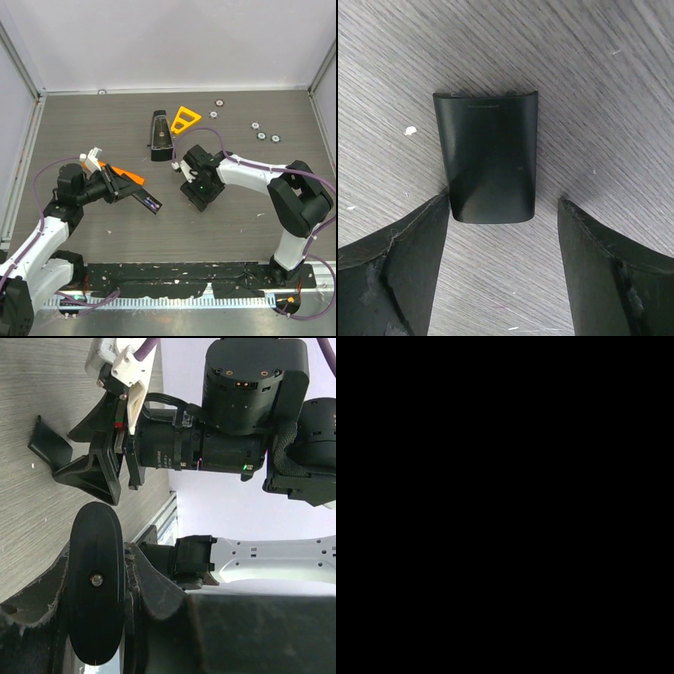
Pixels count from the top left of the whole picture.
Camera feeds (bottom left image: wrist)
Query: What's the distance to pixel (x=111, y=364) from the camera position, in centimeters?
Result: 22.7cm
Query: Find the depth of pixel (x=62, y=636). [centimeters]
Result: 9.0cm
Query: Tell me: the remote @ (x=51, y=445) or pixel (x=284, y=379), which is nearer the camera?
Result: pixel (x=284, y=379)
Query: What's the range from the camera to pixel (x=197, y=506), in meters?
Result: 0.891m
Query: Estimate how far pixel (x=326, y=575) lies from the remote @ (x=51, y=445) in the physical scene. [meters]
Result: 0.397m
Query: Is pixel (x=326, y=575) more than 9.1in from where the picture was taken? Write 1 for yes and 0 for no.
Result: 1
